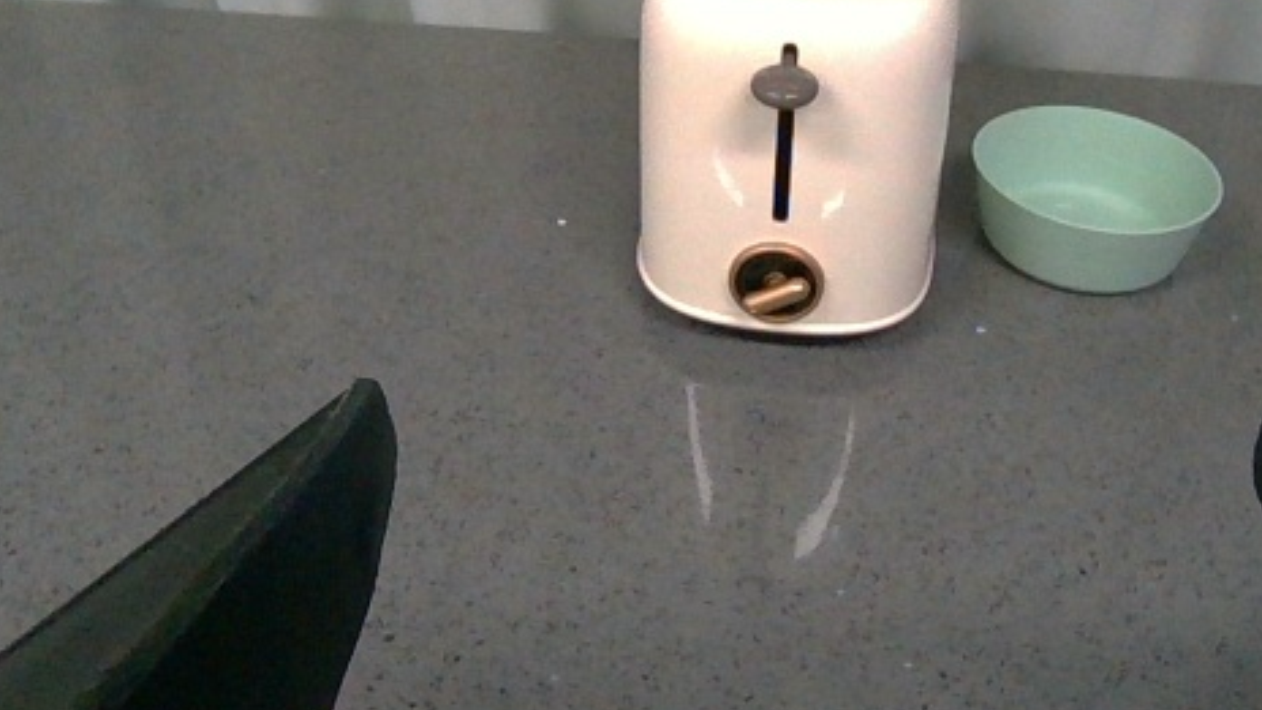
The distance of the bowl at (1100, 197) from the toaster at (800, 142) is about 24.5 cm.
From where the picture was taken, the toaster is about 41.6 cm away.
For the bowl, the width is 11.5 cm.
